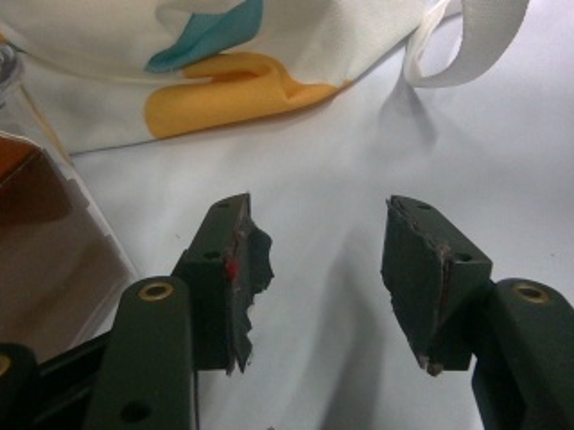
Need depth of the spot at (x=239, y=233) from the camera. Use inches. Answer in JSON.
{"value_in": 3}
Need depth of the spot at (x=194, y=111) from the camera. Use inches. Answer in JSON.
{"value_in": 6}
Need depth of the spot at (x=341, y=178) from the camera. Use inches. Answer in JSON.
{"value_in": 6}
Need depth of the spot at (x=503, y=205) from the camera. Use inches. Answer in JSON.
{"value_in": 6}
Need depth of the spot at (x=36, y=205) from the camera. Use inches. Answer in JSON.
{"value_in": 3}
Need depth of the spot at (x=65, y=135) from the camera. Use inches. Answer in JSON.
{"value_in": 6}
